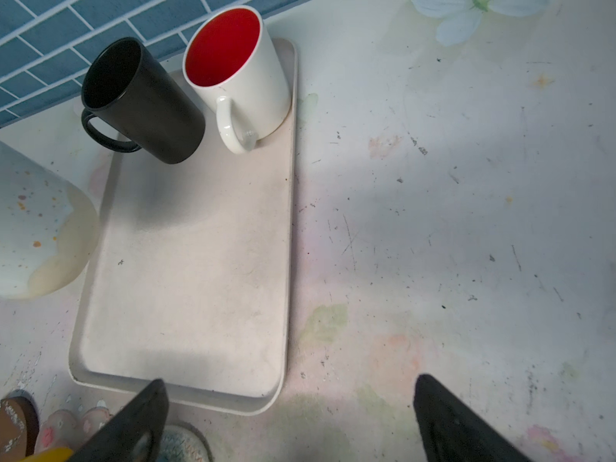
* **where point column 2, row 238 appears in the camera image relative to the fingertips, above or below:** Above
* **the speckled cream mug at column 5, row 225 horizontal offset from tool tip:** Left: 0.161 metres
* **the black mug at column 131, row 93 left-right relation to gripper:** Left
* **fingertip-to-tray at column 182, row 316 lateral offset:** Left: 0.108 metres
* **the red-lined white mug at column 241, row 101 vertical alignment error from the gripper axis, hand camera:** Up: 0.088 metres
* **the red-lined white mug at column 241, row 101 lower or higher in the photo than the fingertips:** Higher
